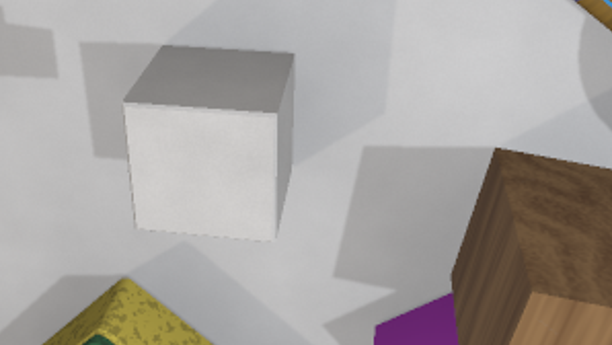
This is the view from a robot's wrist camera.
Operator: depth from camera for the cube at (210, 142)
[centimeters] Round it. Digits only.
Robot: 19
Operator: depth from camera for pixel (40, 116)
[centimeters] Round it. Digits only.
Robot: 25
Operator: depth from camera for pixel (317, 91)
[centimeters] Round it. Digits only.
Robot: 23
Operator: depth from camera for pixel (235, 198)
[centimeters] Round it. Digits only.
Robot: 20
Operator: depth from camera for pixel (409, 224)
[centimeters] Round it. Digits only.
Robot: 26
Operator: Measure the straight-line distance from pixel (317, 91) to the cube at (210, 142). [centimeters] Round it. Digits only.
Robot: 5
